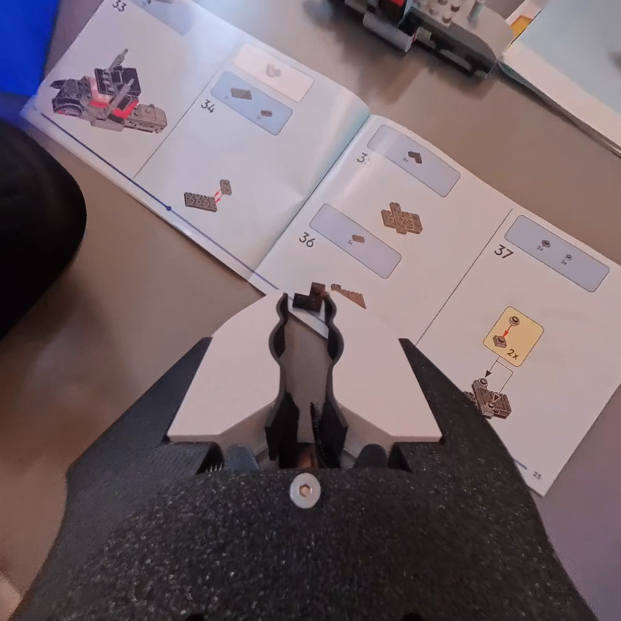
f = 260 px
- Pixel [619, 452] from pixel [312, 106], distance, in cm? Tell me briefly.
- Looks like 25.6 cm.
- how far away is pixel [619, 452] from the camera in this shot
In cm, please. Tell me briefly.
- 13.5 cm or so.
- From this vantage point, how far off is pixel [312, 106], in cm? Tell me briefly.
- It's roughly 16.0 cm from the lens.
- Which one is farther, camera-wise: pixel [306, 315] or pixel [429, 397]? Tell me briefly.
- That would be pixel [306, 315].
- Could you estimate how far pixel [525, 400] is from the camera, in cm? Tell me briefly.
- About 14.0 cm from the camera.
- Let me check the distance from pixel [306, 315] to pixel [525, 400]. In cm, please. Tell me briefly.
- Roughly 12.7 cm.
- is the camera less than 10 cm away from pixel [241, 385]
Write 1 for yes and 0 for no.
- 1
